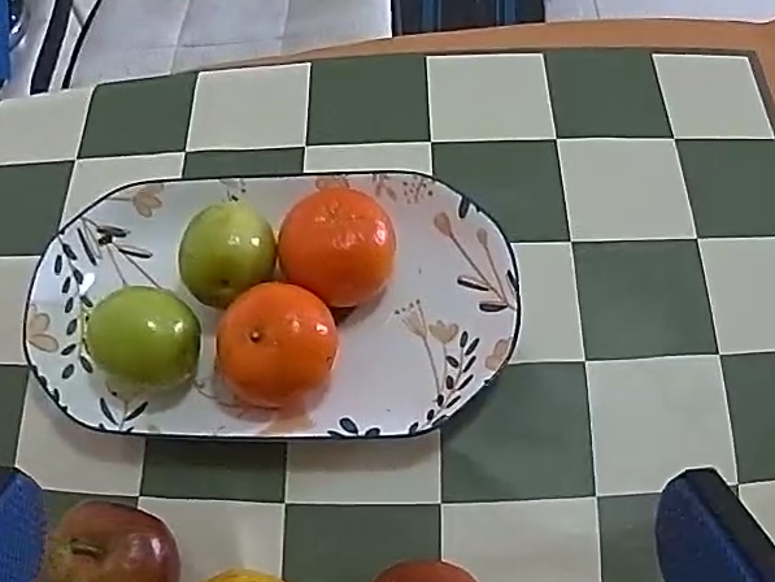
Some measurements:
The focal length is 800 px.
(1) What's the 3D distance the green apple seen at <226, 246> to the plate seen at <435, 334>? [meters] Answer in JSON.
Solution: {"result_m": 0.122}
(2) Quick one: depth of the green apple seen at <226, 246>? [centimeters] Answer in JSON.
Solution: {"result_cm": 41.7}
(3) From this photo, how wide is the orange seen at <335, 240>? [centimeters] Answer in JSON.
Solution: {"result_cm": 6.2}
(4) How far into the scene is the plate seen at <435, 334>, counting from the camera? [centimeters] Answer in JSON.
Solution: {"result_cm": 43.2}
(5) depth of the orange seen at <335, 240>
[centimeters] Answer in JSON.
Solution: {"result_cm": 41.3}
